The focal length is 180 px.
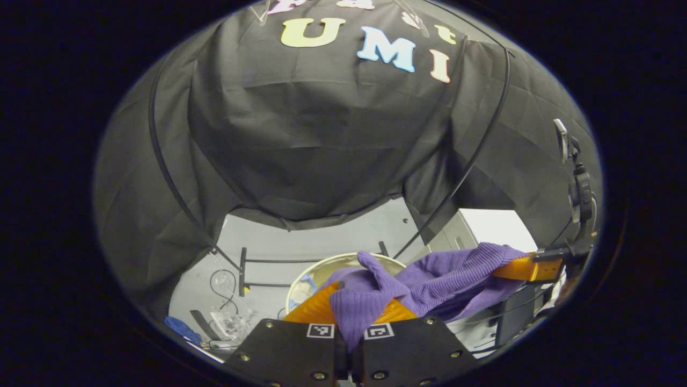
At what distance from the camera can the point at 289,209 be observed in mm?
925

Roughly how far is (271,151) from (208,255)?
793mm

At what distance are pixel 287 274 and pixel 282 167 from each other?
0.609 meters

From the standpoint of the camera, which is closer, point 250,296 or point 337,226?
point 250,296

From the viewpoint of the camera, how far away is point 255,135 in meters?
0.666

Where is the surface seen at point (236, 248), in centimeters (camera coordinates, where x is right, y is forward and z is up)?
(-60.5, 79.0, -33.2)

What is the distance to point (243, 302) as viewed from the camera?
60.0 centimetres

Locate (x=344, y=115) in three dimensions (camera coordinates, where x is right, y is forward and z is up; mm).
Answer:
(5, 641, 381)

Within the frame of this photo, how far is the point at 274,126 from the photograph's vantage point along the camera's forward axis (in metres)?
0.653

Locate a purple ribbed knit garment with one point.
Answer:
(429, 277)

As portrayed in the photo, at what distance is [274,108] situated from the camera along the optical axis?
0.618 meters

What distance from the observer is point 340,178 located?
2.639 ft

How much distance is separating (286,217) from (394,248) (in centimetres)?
67.4

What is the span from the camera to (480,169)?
2.700ft

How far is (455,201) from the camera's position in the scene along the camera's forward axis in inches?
41.27

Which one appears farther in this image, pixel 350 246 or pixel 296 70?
pixel 350 246

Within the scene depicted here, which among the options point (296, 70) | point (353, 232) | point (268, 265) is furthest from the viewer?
point (353, 232)

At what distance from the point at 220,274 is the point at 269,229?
1.465 feet
